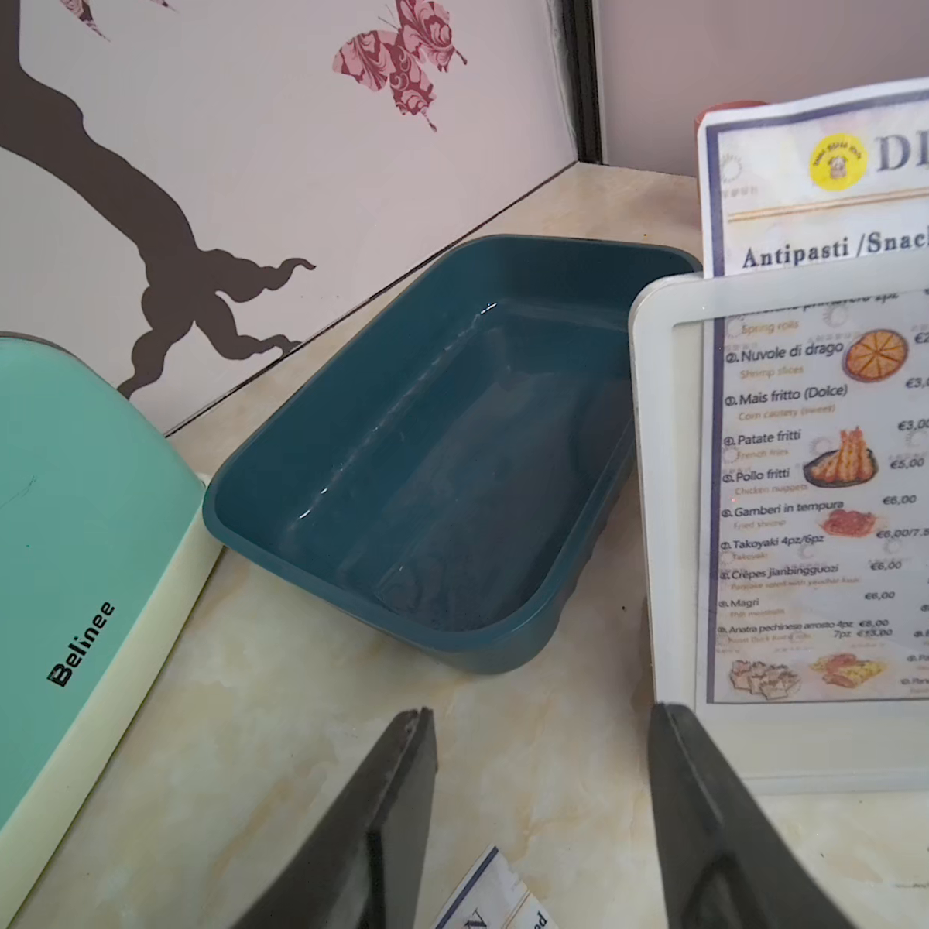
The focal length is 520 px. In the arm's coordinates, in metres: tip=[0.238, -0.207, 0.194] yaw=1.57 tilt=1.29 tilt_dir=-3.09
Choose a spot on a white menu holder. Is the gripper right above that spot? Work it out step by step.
White menu holder: at (882, 743)
Spot straight below the gripper: (616, 905)
Gap right in the picture ≈ 0.114 m
Gap up in the picture ≈ 0.039 m
Picture right, in the arm's axes = (cos(yaw), sin(yaw)) = (cos(1.57), sin(1.57)) = (0.001, 1.000)
Picture up, in the arm's axes = (-sin(yaw), cos(yaw)) = (-1.000, 0.001)
Move = gap right * picture right + gap up * picture up = 0.114 * (0.001, 1.000) + 0.039 * (-1.000, 0.001) = (-0.039, 0.114) m
Target = tip + move = (0.238, -0.207) + (-0.039, 0.114) = (0.199, -0.093) m
Length of the move = sqrt((-0.039)^2 + 0.114^2) = 0.120 m
Lined up (within 0.02 m)? 0.120 >= 0.02, so no
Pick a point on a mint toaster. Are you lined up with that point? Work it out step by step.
Mint toaster: at (0, 546)
Spot straight below the gripper: (616, 905)
Gap right in the picture ≈ -0.274 m
Gap up in the picture ≈ 0.118 m
Picture right, in the arm's axes = (cos(yaw), sin(yaw)) = (cos(1.57), sin(1.57)) = (0.001, 1.000)
Picture up, in the arm's axes = (-sin(yaw), cos(yaw)) = (-1.000, 0.001)
Move = gap right * picture right + gap up * picture up = -0.274 * (0.001, 1.000) + 0.118 * (-1.000, 0.001) = (-0.118, -0.274) m
Target = tip + move = (0.238, -0.207) + (-0.118, -0.274) = (0.120, -0.481) m
Length of the move = sqrt((-0.118)^2 + (-0.274)^2) = 0.298 m
Lined up (within 0.02 m)? 0.298 >= 0.02, so no
